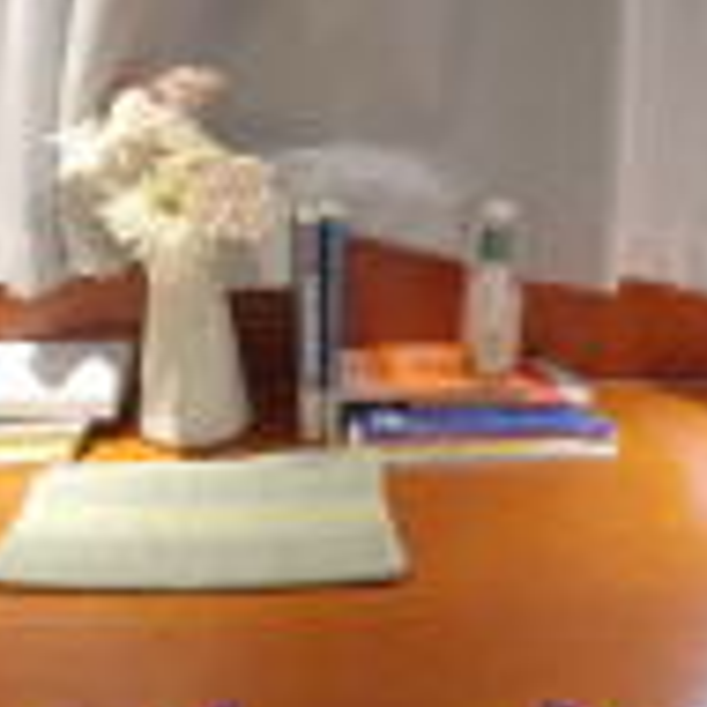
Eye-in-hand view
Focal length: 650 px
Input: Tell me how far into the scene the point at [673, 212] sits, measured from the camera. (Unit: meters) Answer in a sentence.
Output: In this image, the depth of the point at [673, 212] is roughly 0.792 m.
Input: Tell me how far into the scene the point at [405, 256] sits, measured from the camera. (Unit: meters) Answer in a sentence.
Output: In this image, the depth of the point at [405, 256] is roughly 0.823 m.
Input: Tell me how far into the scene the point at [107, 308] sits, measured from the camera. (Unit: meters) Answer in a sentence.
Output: In this image, the depth of the point at [107, 308] is roughly 0.804 m.
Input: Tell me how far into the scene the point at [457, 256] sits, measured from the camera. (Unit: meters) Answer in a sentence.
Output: In this image, the depth of the point at [457, 256] is roughly 0.804 m.
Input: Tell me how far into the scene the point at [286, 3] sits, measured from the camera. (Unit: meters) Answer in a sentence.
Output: In this image, the depth of the point at [286, 3] is roughly 0.692 m.
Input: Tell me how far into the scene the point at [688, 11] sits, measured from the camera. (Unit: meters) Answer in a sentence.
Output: In this image, the depth of the point at [688, 11] is roughly 0.700 m.
